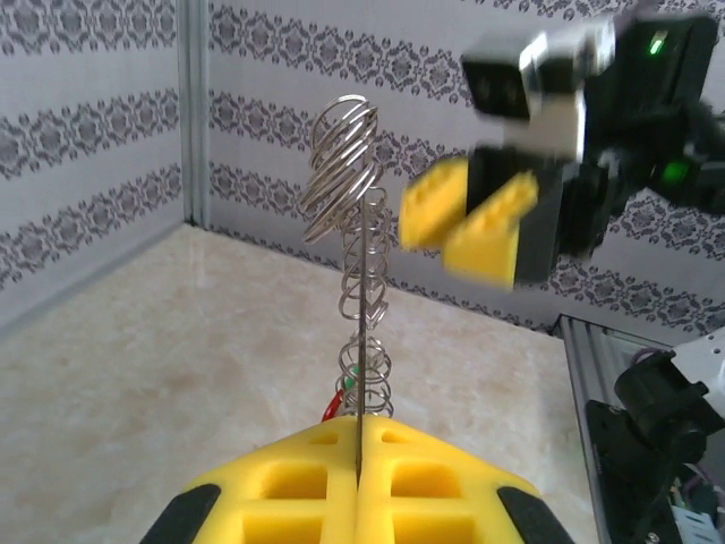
I need the actual distance from the surface at column 41, row 433 to the surface at column 707, row 254, not the on-screen one.
Answer:
90.8 cm
Does the camera see the surface at column 484, row 396 from a shorter distance than the surface at column 483, row 104? Answer yes or no.
Answer:
No
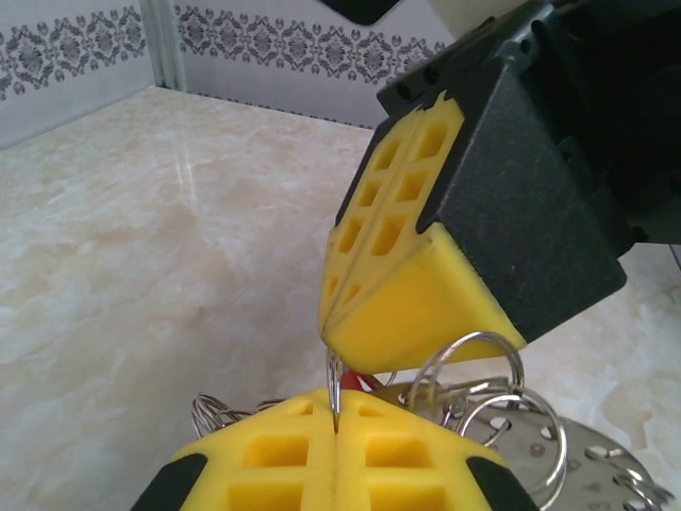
I need the actual distance from the surface at column 459, row 377 to the surface at column 560, row 19, not the on-screen one.
Answer:
22.7 cm
Does the camera see the surface at column 48, row 279 from a shorter distance than the surface at column 459, row 377? Answer yes or no.
Answer:
No
